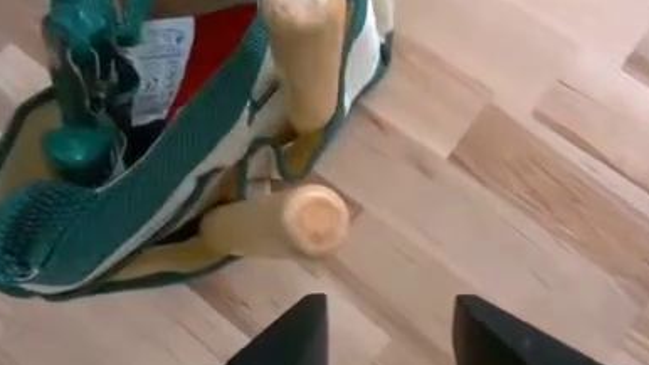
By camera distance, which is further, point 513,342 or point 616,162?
point 616,162

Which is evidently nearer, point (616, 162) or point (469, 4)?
point (616, 162)

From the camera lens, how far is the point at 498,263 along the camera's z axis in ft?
0.86

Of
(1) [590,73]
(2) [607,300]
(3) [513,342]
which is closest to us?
(3) [513,342]

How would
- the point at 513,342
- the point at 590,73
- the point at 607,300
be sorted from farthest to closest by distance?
the point at 590,73
the point at 607,300
the point at 513,342

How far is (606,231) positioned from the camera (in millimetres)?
259

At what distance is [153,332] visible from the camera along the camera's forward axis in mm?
282

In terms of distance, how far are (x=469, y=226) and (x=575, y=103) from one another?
0.08 m

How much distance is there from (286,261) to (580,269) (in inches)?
5.75

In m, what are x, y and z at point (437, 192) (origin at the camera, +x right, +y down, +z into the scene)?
(0.058, 0.005, 0.276)

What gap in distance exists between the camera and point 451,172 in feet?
0.91

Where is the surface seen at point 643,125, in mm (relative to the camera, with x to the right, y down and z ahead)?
(160, -29, 267)

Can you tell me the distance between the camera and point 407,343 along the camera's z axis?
261mm

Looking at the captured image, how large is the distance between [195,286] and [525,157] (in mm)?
182

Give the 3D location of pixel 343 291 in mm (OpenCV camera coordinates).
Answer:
(10, 55, 272)

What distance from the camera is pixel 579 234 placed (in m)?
0.26

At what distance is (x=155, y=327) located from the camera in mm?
283

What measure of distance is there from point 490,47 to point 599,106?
63 mm

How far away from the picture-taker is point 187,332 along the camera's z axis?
11.00 inches

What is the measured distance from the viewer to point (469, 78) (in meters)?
0.29

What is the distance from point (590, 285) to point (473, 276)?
0.184 ft

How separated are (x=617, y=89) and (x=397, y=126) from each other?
11.3 cm

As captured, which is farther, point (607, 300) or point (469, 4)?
point (469, 4)
